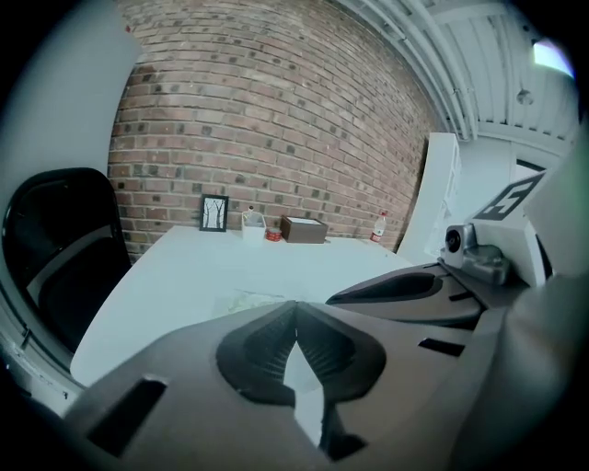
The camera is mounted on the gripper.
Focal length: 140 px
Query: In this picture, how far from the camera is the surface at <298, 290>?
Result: 31.8 cm
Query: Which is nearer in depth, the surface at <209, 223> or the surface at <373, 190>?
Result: The surface at <209, 223>
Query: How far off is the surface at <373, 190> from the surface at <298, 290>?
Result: 81.2 cm
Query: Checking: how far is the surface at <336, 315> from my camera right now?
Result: 7.5 cm
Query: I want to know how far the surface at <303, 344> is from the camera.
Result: 8.9 cm
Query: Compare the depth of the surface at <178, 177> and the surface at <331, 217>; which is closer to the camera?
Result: The surface at <178, 177>
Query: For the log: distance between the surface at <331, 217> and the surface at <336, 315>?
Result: 72.2 cm
